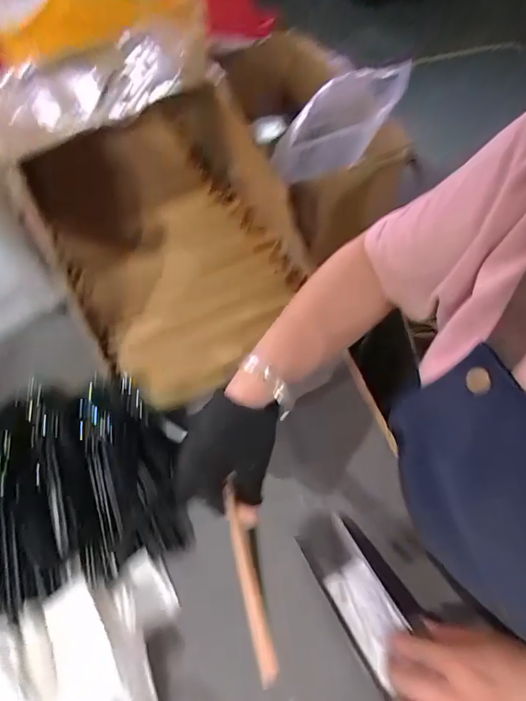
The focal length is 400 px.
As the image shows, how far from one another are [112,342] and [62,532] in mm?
220

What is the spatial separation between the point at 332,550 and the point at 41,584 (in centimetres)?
29.3

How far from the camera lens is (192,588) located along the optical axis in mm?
407

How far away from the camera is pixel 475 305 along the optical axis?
272 mm

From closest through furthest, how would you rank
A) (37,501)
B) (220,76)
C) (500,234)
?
(500,234) < (37,501) < (220,76)

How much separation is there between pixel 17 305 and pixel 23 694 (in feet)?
1.379

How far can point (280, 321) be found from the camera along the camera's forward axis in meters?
0.390

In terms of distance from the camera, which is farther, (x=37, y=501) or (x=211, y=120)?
(x=211, y=120)

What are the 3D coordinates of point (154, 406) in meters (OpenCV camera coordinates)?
(-0.133, 0.068, 0.487)

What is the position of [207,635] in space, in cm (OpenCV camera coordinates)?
(-5.4, 28.0, 39.1)

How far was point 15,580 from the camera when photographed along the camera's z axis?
0.386m

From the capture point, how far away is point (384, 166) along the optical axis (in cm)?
70.7

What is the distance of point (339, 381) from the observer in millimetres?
538

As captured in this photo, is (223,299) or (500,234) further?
(223,299)

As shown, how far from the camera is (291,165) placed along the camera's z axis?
616mm

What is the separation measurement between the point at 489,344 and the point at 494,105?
0.680m

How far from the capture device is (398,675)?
1.057 feet

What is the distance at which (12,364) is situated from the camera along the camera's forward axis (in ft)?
1.886

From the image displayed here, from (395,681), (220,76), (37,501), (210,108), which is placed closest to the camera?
(395,681)

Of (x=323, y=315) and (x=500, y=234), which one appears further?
(x=323, y=315)

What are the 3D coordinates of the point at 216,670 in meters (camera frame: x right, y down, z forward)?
(-0.044, 0.304, 0.378)

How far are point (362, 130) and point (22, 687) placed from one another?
0.792 meters

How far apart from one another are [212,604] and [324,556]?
124 millimetres
